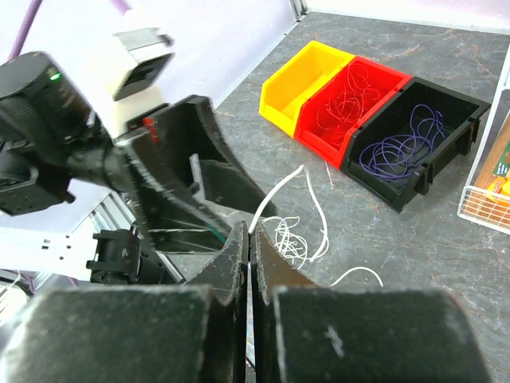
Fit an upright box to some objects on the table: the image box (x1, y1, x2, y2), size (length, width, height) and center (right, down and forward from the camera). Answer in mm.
black plastic bin: [341, 77, 490, 212]; [178, 123, 79]; [233, -65, 470] mm

